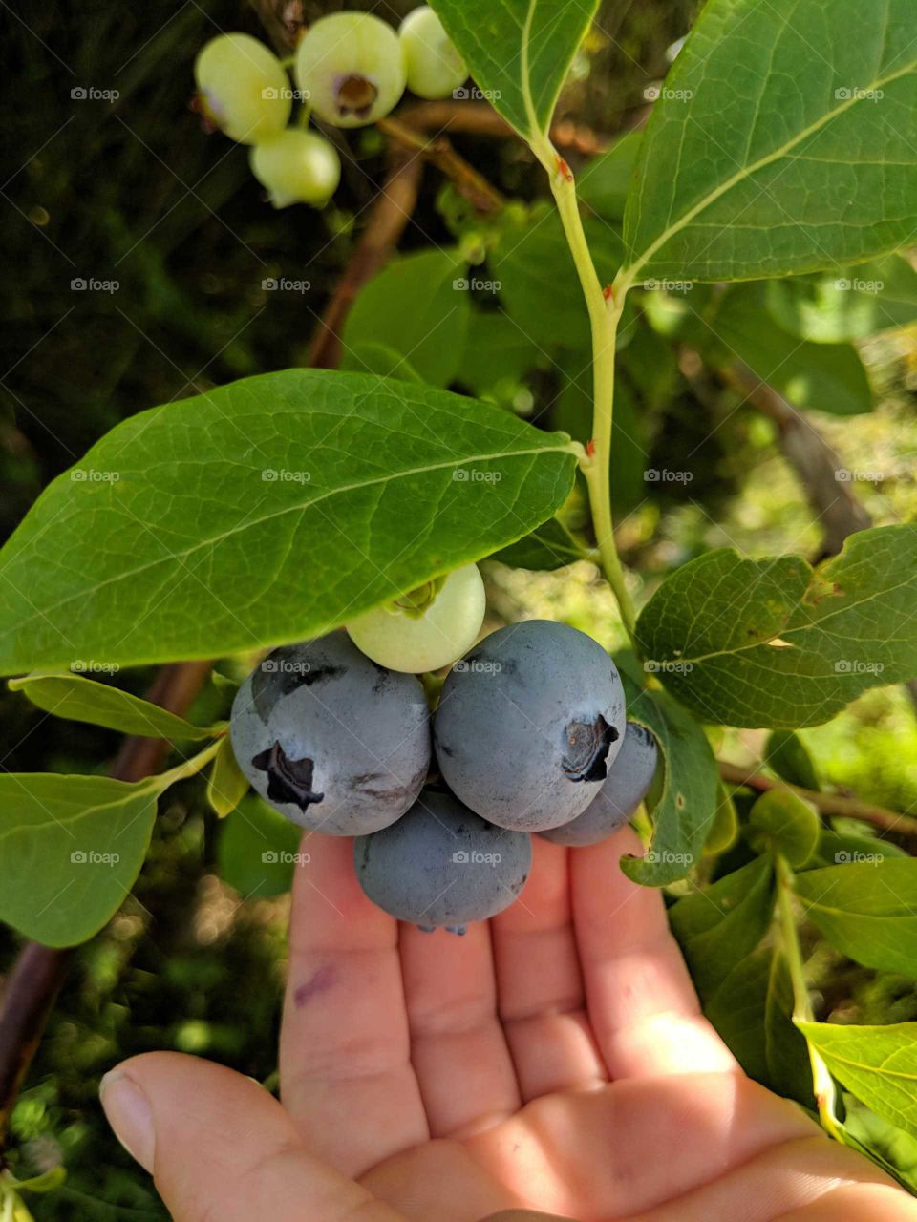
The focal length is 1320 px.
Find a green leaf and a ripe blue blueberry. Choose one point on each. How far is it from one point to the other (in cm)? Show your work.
Green leaf: pixel (107, 706), depth: about 15.4 cm
Ripe blue blueberry: pixel (332, 737), depth: about 13.7 cm
Difference in the image plane: about 2.8 cm
Depth difference = 15.4 - 13.7 = 1.7 cm
Straight-line distance = sqrt(difference in the image plane^2 + depth difference^2) = sqrt(2.8^2 + 1.7^2) = 3.3 cm
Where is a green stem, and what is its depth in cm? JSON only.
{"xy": [602, 373], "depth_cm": 14.7}
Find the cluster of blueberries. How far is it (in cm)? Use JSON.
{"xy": [483, 751], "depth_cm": 13.6}
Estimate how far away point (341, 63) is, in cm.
19.6
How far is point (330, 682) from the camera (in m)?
0.139
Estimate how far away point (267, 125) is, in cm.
21.4
